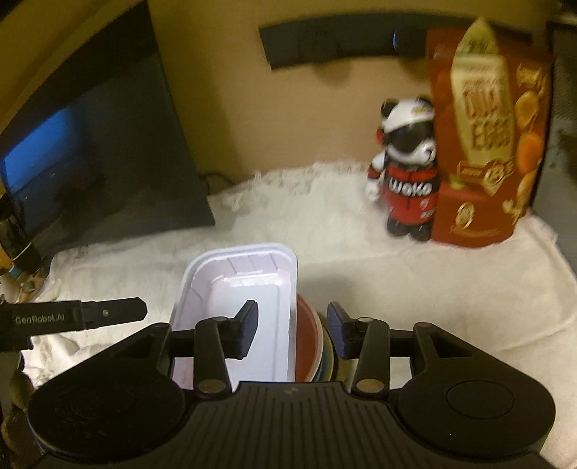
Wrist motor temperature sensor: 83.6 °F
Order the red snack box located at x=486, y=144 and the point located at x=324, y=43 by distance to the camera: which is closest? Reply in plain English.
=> Closer: the red snack box
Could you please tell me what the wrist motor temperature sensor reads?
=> It reads 83.6 °F.
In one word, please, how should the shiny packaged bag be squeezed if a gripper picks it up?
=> Gently
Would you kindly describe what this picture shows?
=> A black gripper reaches towards a white plastic tub and a reddish-brown round container on a white cloth, with a panda figure and a shiny brown bag near a beige wall.
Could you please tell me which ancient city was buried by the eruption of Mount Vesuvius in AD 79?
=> The Roman city of Pompeii was buried by that eruption.
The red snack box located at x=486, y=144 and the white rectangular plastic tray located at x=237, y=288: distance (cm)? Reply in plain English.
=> The distance is about 36.7 centimetres.
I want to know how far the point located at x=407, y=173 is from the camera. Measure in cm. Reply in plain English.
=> That's 35.9 centimetres.
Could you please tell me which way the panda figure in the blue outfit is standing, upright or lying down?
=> The panda figure is standing upright, but its outfit is red rather than blue.
